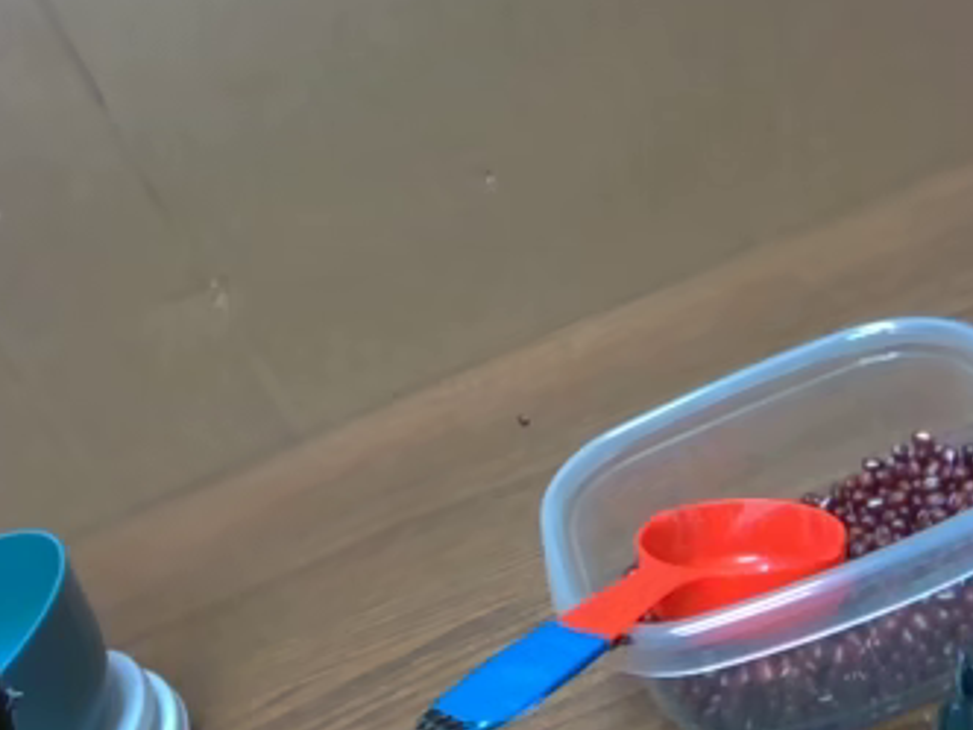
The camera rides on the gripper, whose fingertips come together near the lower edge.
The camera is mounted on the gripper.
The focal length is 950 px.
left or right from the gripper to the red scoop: right
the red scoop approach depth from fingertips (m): 0.195
